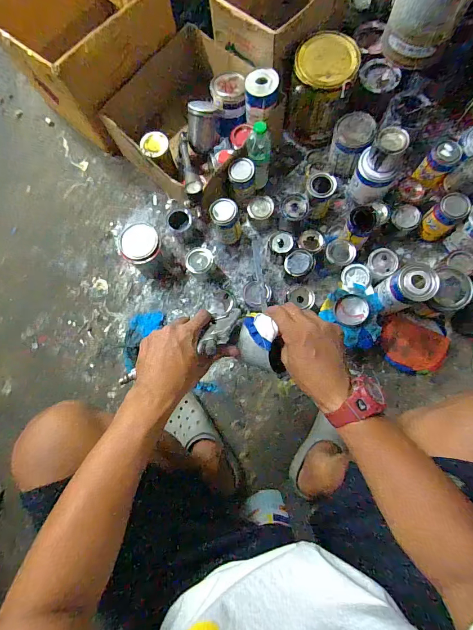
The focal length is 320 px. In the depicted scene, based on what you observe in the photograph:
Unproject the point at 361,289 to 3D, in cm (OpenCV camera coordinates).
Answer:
(29.4, -6.0, 75.3)

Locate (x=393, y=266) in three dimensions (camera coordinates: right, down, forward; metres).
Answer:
(0.400, -0.123, 0.815)

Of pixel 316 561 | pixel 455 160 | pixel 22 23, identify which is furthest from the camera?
pixel 22 23

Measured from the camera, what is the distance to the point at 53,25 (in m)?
0.90

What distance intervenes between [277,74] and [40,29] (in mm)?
699

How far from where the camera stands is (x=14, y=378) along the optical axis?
2.917 ft

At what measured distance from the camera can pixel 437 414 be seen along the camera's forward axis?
906 millimetres

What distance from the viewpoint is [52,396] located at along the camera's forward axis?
33.82 inches

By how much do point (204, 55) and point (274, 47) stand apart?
9.58 inches

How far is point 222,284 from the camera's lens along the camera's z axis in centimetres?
89.9

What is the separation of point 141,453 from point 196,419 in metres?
0.41

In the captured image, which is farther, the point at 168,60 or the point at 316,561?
the point at 168,60

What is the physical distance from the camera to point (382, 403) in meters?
0.41

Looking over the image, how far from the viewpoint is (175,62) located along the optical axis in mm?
904

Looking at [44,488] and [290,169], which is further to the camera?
[290,169]

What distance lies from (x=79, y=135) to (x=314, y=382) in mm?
1070

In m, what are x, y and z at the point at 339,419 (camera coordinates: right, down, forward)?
(0.132, 0.134, 0.410)

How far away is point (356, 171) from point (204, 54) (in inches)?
21.55

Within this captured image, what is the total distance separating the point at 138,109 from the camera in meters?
0.94

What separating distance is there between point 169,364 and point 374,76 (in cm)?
93.0

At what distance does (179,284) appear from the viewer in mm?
908

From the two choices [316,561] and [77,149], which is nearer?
[316,561]

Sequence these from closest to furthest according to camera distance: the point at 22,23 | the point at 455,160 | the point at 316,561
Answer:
the point at 316,561
the point at 455,160
the point at 22,23
